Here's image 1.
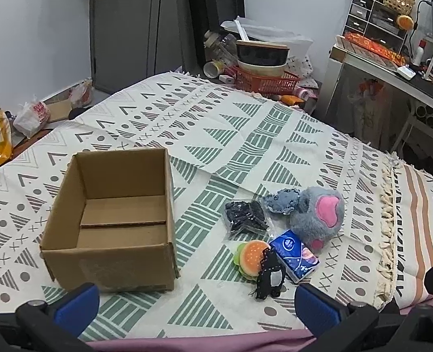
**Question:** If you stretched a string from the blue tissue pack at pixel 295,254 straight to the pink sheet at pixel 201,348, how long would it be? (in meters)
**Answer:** 0.195 m

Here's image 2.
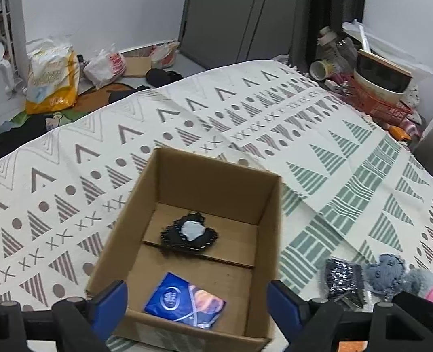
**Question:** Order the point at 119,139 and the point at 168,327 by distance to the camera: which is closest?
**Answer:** the point at 168,327

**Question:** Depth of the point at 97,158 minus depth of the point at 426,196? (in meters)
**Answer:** -0.100 m

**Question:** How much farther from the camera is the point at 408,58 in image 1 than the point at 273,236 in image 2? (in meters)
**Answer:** 0.548 m

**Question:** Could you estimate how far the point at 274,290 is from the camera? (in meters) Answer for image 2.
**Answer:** 0.128 m

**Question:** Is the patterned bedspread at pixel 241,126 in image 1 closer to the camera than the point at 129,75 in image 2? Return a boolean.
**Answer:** true

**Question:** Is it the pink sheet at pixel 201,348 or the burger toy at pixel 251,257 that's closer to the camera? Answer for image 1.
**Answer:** the pink sheet

